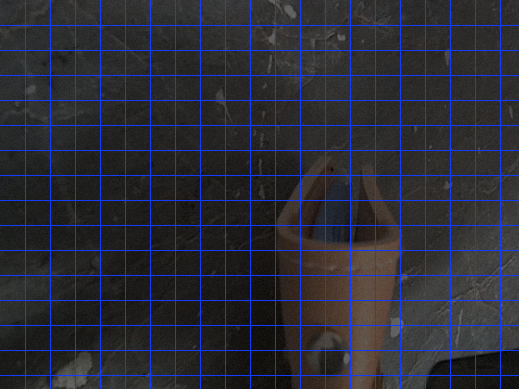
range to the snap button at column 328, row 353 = 3 inches
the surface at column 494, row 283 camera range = 9 inches
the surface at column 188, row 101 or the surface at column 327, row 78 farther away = the surface at column 327, row 78
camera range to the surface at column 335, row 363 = 3 inches
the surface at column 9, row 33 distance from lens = 4 inches
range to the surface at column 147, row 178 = 5 inches
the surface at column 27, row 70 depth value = 4 inches
